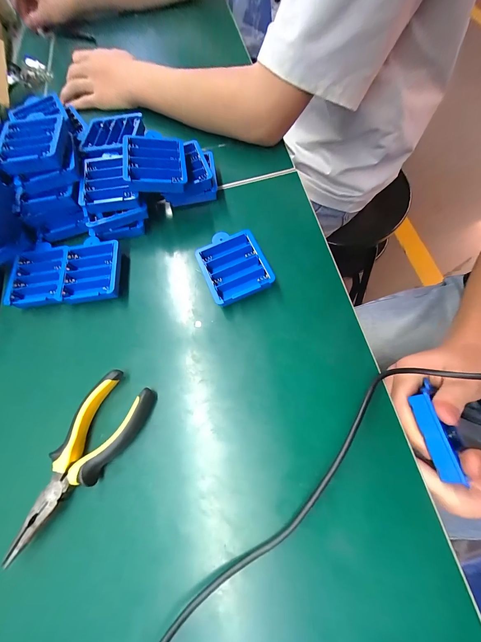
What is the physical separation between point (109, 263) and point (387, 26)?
37.2 cm

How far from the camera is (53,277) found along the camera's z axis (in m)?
0.280

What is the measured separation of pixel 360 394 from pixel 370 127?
0.396 m

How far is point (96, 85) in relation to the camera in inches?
14.97

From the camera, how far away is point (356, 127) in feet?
1.251

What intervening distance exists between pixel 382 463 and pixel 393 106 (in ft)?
1.499

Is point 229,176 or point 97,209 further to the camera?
point 229,176

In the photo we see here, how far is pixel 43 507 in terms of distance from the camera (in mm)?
199

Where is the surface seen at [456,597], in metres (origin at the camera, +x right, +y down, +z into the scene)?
(0.145, 0.185, 0.168)

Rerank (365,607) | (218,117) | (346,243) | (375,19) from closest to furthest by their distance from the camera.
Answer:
(365,607)
(375,19)
(218,117)
(346,243)

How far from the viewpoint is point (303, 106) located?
29.7cm

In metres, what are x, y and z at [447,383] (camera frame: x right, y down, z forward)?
(0.177, 0.054, 0.214)

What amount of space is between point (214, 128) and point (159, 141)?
0.454 feet

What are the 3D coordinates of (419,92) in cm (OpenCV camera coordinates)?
(25.5, -32.5, 35.7)

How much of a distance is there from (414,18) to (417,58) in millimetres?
60

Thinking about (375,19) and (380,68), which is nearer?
(375,19)

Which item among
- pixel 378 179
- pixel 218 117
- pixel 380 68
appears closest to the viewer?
pixel 380 68

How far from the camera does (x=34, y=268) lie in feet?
0.942

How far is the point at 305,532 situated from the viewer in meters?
0.189

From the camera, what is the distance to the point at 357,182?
469 millimetres

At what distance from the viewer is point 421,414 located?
0.207 meters

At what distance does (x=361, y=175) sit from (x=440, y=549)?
51.4cm

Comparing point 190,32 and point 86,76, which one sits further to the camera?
point 190,32
